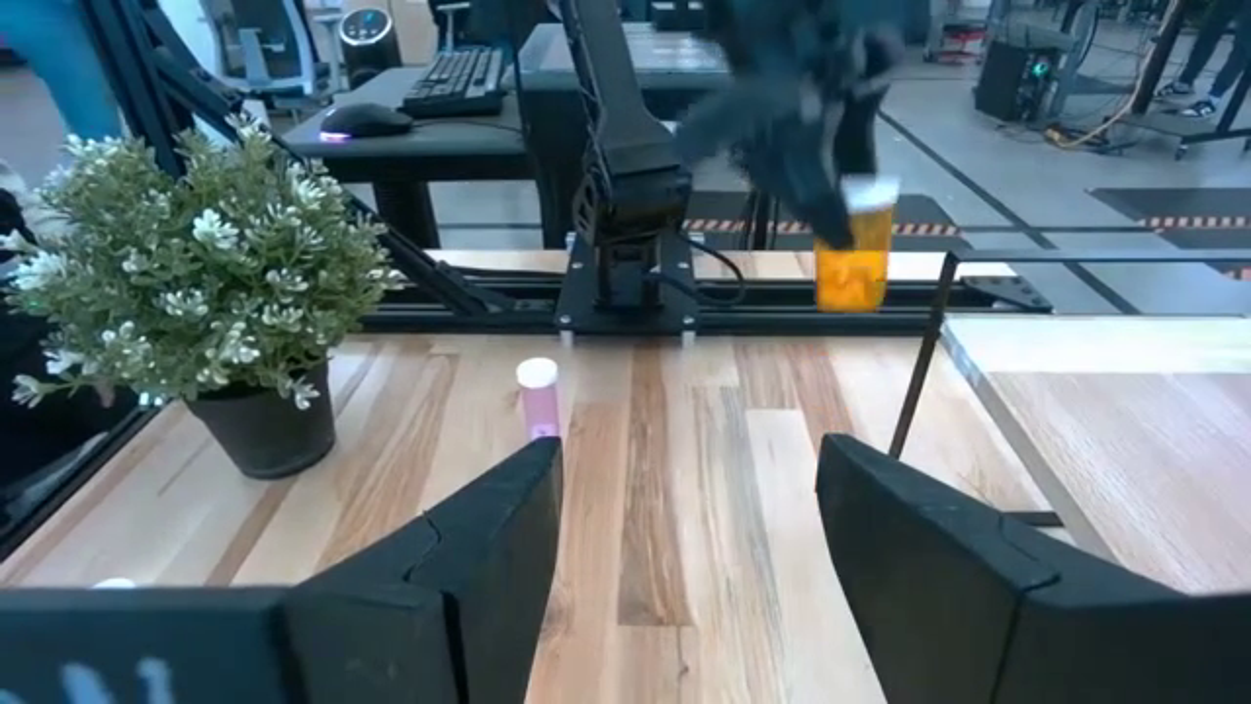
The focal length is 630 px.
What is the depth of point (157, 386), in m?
0.316
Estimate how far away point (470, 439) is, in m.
0.460
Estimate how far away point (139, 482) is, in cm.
42.4
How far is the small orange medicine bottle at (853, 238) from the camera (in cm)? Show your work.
Actual span: about 7.8 cm
Opposite edges: (845, 312), (861, 176)
Apparent span = sqrt((861 - 845)^2 + (312 - 176)^2) = 137 px
Depth = focal length * actual span / apparent span = 630 * 7.8 / 137 = 35.9 cm
